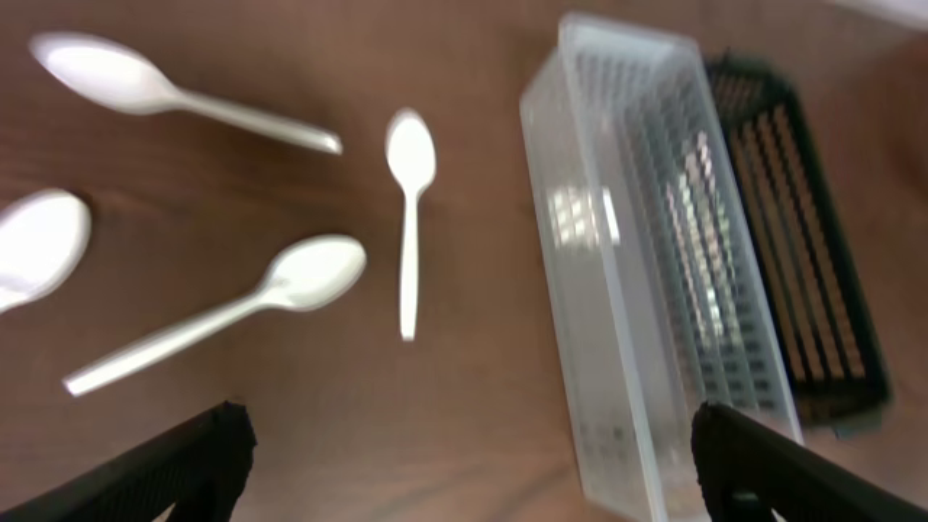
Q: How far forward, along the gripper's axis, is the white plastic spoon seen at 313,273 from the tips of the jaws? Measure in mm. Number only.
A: 189
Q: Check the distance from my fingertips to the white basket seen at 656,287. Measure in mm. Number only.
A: 343
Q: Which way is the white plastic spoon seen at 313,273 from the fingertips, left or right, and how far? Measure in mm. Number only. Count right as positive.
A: -95
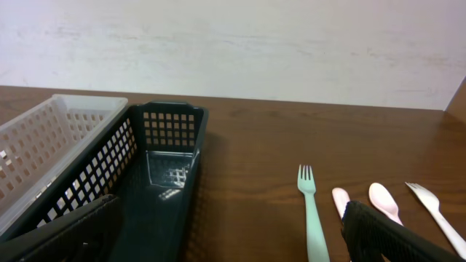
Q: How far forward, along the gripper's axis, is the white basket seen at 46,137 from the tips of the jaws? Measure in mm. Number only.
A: 234
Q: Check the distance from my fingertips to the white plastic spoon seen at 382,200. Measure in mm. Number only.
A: 310
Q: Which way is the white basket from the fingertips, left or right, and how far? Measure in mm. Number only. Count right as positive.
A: -273
